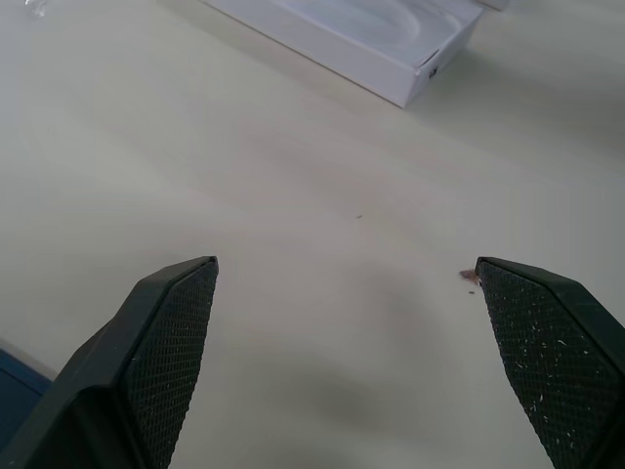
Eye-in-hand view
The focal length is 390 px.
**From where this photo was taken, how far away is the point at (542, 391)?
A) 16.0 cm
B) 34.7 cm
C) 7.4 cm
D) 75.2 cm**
C)

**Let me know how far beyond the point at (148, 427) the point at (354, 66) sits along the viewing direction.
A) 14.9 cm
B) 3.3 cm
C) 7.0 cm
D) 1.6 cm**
A)

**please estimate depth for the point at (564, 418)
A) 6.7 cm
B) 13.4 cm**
A)

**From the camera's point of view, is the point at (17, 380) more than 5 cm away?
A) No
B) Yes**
B)

